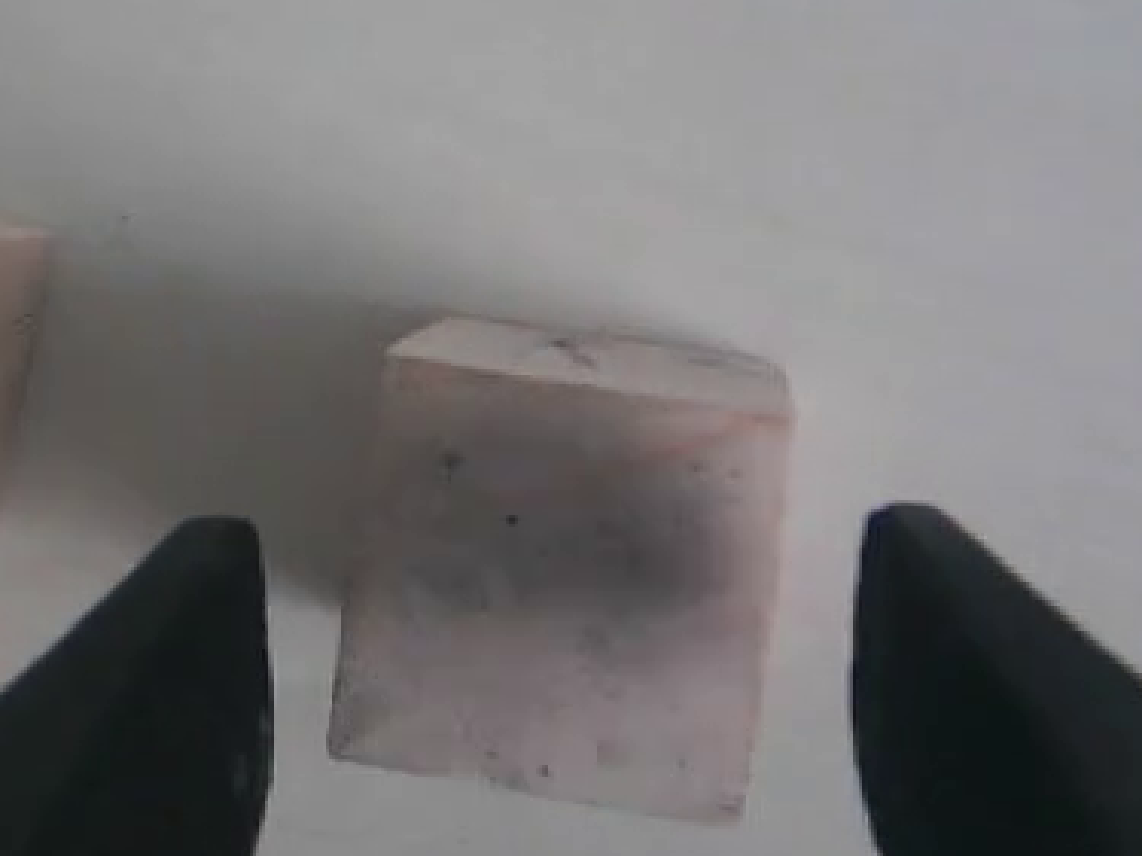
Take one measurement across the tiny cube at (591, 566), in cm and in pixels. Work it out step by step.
Actual size ~ 4.0 cm
Edges: (358, 532), (774, 593)
Size in pixels = sqrt((774 - 358)**2 + (593 - 532)**2) = 420 px
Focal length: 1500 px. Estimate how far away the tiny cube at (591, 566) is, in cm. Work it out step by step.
Distance from the camera = focal length * actual size / size in pixels = 1500 * 4.0 / 420 = 14.3 cm
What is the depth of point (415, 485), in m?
0.14
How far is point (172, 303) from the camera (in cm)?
18.9
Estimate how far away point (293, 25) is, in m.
0.19
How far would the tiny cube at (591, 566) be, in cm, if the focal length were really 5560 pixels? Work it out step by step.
Distance from the camera = focal length * actual size / size in pixels = 5560 * 4.0 / 420 = 53.0 cm
